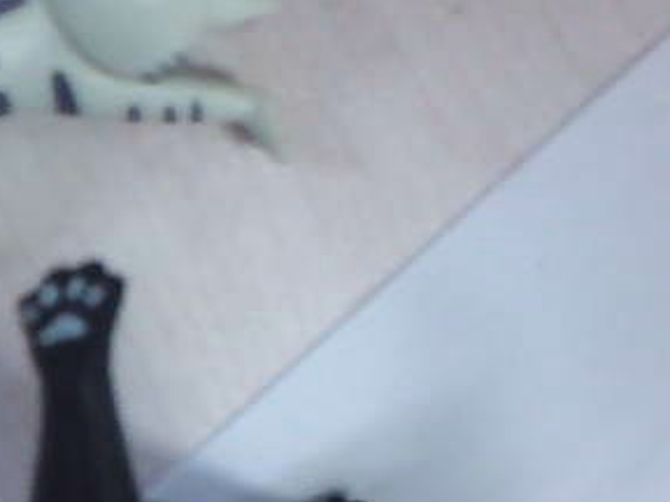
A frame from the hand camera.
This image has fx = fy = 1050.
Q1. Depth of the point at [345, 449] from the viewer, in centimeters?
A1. 11.0 cm or so.

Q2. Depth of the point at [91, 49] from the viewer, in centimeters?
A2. 9.0 cm or so.

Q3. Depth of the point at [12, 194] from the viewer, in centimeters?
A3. 9.8 cm or so.

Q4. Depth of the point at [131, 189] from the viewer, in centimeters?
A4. 10.1 cm or so.

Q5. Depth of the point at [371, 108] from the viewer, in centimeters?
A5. 10.6 cm or so.

